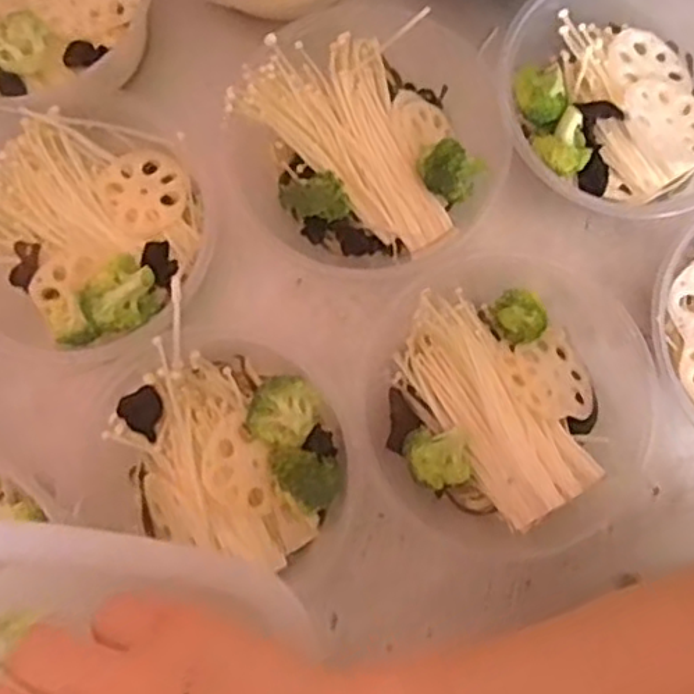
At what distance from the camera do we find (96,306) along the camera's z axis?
0.47 metres

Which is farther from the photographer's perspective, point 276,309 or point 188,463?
point 276,309

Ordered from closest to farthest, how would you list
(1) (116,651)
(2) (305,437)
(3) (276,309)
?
(1) (116,651)
(2) (305,437)
(3) (276,309)

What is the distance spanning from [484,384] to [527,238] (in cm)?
11.6

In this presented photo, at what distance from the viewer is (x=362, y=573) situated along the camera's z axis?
0.52m

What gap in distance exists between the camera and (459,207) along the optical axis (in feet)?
1.61

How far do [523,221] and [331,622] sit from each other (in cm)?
27.7

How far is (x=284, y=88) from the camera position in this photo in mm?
481

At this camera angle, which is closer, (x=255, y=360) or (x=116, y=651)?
(x=116, y=651)

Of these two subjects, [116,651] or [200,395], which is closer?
[116,651]

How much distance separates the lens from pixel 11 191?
500 millimetres

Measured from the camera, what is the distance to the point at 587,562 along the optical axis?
51.1 cm

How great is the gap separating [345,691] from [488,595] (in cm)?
26.5

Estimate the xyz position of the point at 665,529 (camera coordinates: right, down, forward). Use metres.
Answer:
(0.200, 0.114, 0.508)

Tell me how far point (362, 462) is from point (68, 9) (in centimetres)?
33.9

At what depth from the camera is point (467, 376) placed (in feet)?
1.55

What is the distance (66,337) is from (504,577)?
0.979 ft

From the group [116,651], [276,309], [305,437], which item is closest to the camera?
[116,651]

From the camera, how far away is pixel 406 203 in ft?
1.60

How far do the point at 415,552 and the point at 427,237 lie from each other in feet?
0.64

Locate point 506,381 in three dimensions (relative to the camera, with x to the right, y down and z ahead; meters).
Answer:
(0.094, 0.020, 0.471)

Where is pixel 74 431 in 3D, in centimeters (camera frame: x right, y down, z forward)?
(-17.1, 5.1, 54.6)

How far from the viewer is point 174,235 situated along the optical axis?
1.638 feet
